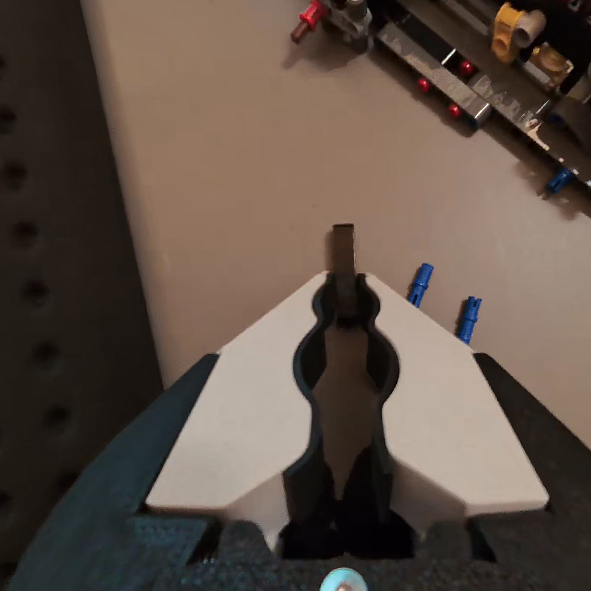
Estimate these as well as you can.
How far back from the lens is the dark axle at x=342, y=250?
A) 24 cm
B) 15 cm
B)

How far back from the lens is point x=533, y=407?
A) 7 cm
B) 15 cm
C) 4 cm
D) 2 cm
A)

How far back from the lens is point x=471, y=395?
A) 2 cm
B) 4 cm
C) 8 cm
D) 1 cm
C)

How far back from the lens is point x=372, y=215?
A) 26 cm
B) 16 cm
B)

How far back from the lens is point x=486, y=306?
A) 14 cm
B) 7 cm
A)

How far back from the lens is point x=534, y=230?
A) 14 cm
B) 63 cm
C) 30 cm
D) 132 cm
A)

please estimate depth for point x=97, y=352
A) 3 cm
B) 9 cm
C) 6 cm
D) 15 cm
D)

How far back from the lens is point x=248, y=377?
A) 5 cm
B) 9 cm
B)

